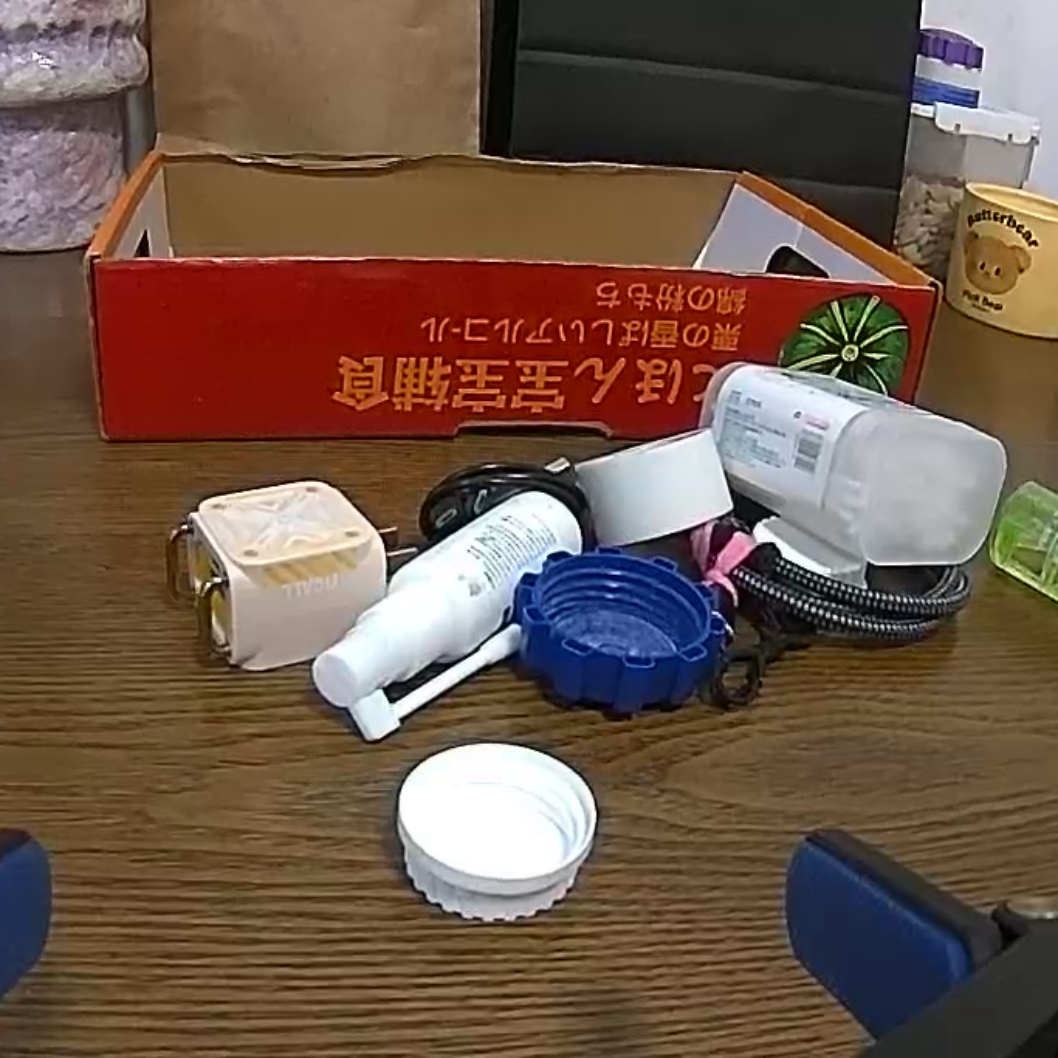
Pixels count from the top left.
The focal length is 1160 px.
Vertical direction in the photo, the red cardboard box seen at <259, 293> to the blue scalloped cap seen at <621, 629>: down.
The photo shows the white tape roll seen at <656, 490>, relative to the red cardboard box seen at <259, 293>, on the right.
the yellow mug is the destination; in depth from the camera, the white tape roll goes farther
